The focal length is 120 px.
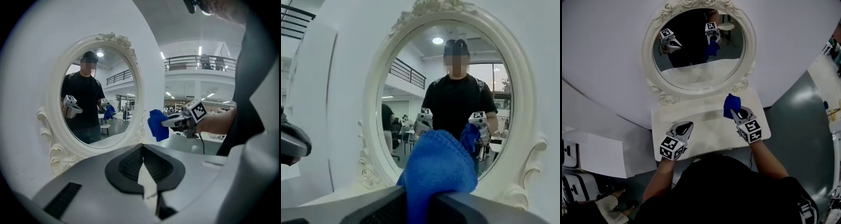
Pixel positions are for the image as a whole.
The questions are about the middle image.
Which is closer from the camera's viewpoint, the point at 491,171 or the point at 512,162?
the point at 512,162

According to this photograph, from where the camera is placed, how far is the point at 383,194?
0.07 m

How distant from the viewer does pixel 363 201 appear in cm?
6.0

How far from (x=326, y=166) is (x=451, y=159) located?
3.556ft

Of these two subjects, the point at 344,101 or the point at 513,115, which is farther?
the point at 344,101

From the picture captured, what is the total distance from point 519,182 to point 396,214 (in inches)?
11.71

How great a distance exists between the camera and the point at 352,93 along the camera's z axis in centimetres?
59.3

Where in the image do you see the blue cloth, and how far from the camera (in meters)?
(433, 182), 0.086 meters

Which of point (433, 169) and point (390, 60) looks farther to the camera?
point (390, 60)

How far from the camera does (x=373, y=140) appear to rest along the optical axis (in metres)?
0.42

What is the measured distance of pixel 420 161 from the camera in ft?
0.31

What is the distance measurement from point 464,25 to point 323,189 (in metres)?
1.34

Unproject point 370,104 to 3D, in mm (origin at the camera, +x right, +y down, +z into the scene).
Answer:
(-197, -31, 450)

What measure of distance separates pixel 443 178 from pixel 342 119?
29.51 inches

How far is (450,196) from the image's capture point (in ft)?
0.24

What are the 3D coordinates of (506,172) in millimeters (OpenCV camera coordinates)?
(208, 137, 222)

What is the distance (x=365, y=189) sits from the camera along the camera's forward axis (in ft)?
1.46

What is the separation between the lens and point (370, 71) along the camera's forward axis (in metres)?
0.45
